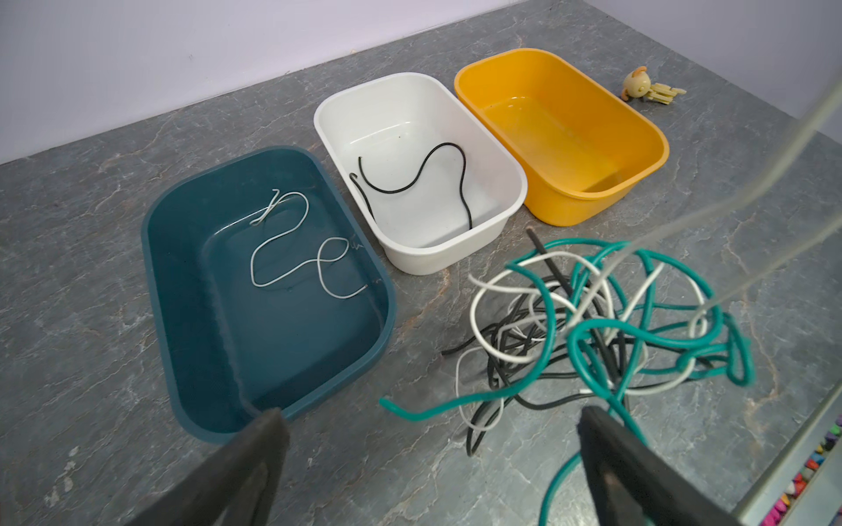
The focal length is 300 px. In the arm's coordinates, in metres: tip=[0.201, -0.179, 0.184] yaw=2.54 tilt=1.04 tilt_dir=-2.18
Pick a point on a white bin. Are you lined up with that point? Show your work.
White bin: pixel (384, 121)
Where the gripper would land if lowered vertically: (420, 451)
Error right in the picture ≈ -0.050 m
Error up in the picture ≈ 0.364 m
Picture right, in the arm's axes = (cos(yaw), sin(yaw)) = (cos(2.54), sin(2.54)) = (-0.824, 0.566)
Picture up, in the arm's axes = (-sin(yaw), cos(yaw)) = (-0.566, -0.824)
Move = error right × picture right + error up × picture up = -0.050 × (-0.824, 0.566) + 0.364 × (-0.566, -0.824) = (-0.165, -0.328) m
Target = tip + move = (0.201, -0.179) + (-0.165, -0.328) = (0.036, -0.507) m
Distance to move = √((-0.165)² + (-0.328)²) = 0.367 m
Lined up (within 0.02 m)? 0.367 ≥ 0.02, so no
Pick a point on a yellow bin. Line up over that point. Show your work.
Yellow bin: pixel (586, 147)
Where the gripper would land if lowered vertically: (420, 451)
Error right in the picture ≈ 0.227 m
Error up in the picture ≈ 0.330 m
Picture right, in the arm's axes = (cos(yaw), sin(yaw)) = (cos(2.54), sin(2.54)) = (-0.824, 0.566)
Picture up, in the arm's axes = (-sin(yaw), cos(yaw)) = (-0.566, -0.824)
Move = error right × picture right + error up × picture up = 0.227 × (-0.824, 0.566) + 0.330 × (-0.566, -0.824) = (-0.374, -0.143) m
Target = tip + move = (0.201, -0.179) + (-0.374, -0.143) = (-0.173, -0.322) m
Distance to move = √((-0.374)² + (-0.143)²) = 0.400 m
Lined up already (within 0.02 m)? 0.400 ≥ 0.02, so no
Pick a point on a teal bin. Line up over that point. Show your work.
Teal bin: pixel (258, 349)
Where the gripper would land if lowered vertically: (420, 451)
Error right in the picture ≈ -0.150 m
Error up in the picture ≈ 0.077 m
Picture right, in the arm's axes = (cos(yaw), sin(yaw)) = (cos(2.54), sin(2.54)) = (-0.824, 0.566)
Picture up, in the arm's axes = (-sin(yaw), cos(yaw)) = (-0.566, -0.824)
Move = error right × picture right + error up × picture up = -0.150 × (-0.824, 0.566) + 0.077 × (-0.566, -0.824) = (0.080, -0.148) m
Target = tip + move = (0.201, -0.179) + (0.080, -0.148) = (0.281, -0.327) m
Distance to move = √(0.080² + (-0.148)²) = 0.168 m
Lined up already (within 0.02 m)? 0.168 ≥ 0.02, so no
